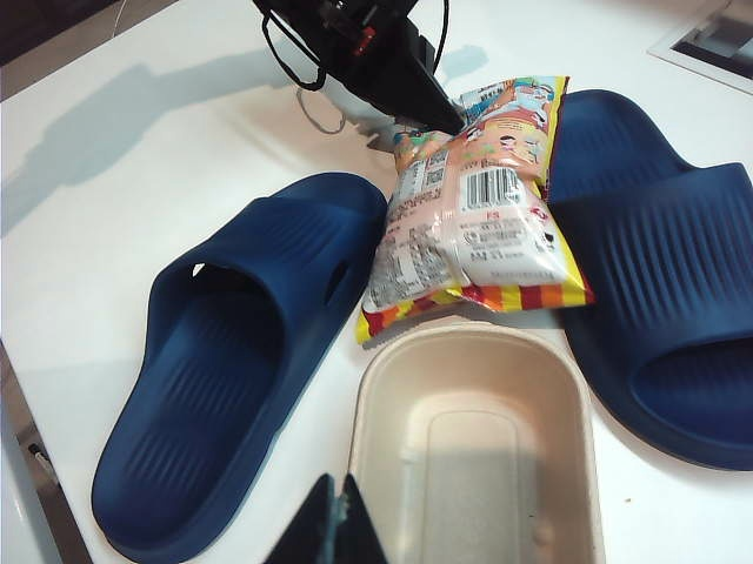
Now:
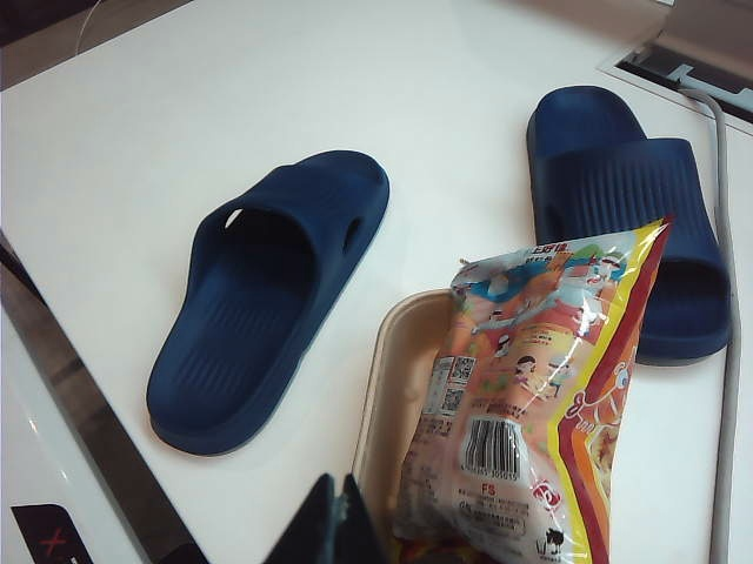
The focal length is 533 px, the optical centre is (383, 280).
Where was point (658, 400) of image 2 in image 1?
[719, 510]
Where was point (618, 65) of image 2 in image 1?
[675, 47]
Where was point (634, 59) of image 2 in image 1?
[696, 37]
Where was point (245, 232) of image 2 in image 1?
[218, 278]
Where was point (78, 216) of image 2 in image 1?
[52, 255]
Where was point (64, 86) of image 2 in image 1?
[52, 101]
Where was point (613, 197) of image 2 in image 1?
[661, 242]
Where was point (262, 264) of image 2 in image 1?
[235, 319]
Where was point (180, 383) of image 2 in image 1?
[130, 476]
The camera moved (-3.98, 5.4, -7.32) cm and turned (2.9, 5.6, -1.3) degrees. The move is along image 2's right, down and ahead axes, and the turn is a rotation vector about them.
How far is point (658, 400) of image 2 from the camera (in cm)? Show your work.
Match in image 1: (719, 510)
Lens distortion: small
Corrected for the turn = (719, 510) rotated by (-2.9, -5.6, 1.3) degrees = (652, 536)
Disparity in y = 536 − 400 = 136 px
Pixels from centre = 536 − 280 = 256 px
Depth = (focal length × move down − pixels from centre × move ahead) ÷ disparity = (533 × 5.4 − 256 × (-7.32)) ÷ 136 = (2878.2 − (-1873.92)) ÷ 136 = 4752.12 ÷ 136 = 34.9 cm
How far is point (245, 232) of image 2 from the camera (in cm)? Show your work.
Match in image 1: (218, 278)
Lens distortion: small
Corrected for the turn = (218, 278) rotated by (-2.9, -5.6, 1.3) degrees = (159, 301)
Disparity in x = 159 − 245 = -86 px
Pixels from centre = 159 − 383 = -224 px
Depth = (focal length × move right − pixels from centre × move ahead) ÷ disparity = (533 × (-3.98) − (-224) × (-7.32)) ÷ (-86) = (-2121.34 − 1639.68) ÷ (-86) = -3761.02 ÷ (-86) = 43.7 cm
